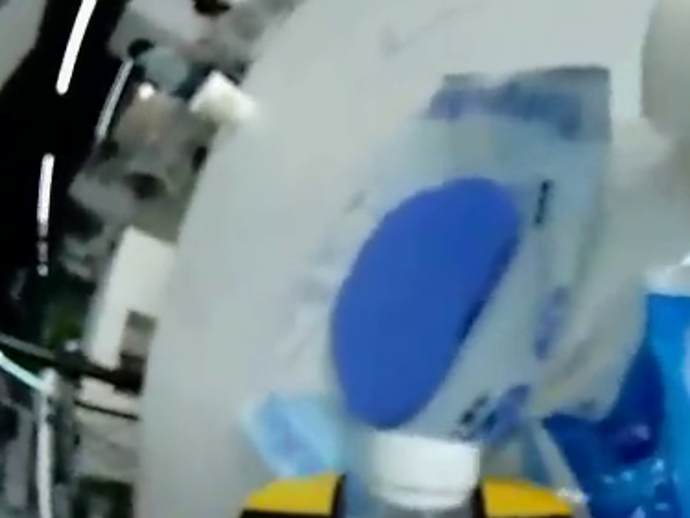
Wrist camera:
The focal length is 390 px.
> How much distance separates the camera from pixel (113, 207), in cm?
379
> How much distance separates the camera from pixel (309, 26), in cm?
59
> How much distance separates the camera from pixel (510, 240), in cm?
13
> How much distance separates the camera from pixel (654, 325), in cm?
6
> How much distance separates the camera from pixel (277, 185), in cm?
35
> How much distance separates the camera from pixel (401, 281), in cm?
16
